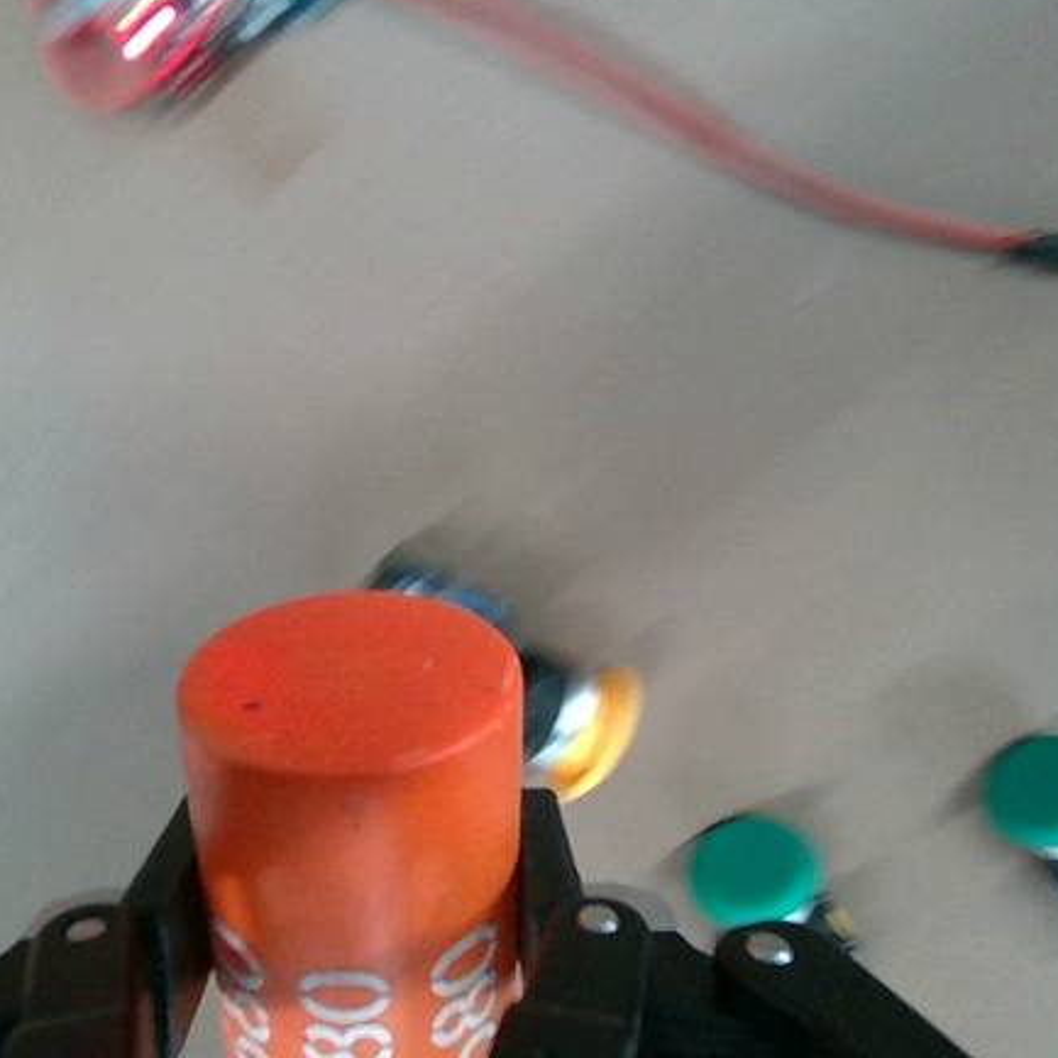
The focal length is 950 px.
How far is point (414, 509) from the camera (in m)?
0.266
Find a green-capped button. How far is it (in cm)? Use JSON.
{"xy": [1054, 788], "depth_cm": 28.0}
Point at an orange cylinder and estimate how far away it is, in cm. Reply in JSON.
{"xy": [350, 722], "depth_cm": 11.8}
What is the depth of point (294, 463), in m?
0.260
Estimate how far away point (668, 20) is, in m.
0.236
